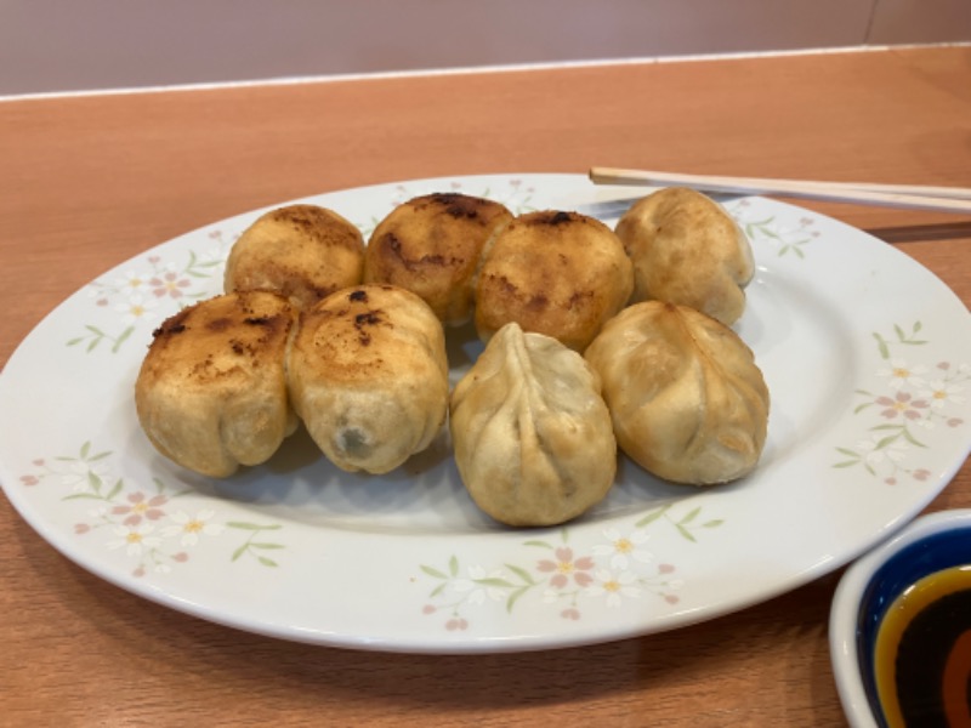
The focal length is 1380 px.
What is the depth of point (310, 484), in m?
0.364
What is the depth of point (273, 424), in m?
0.350
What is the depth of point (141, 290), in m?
0.429
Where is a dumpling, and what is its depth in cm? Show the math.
Position in the image: (532, 432)
Edge pixels: (510, 323), (551, 524)
Apparent size = √((551 − 510)² + (524 − 323)²) = 205 px
Real size ≈ 5.0 cm
Depth = focal length × real size / apparent size = 1380 × 5.0 / 205 = 33.7 cm
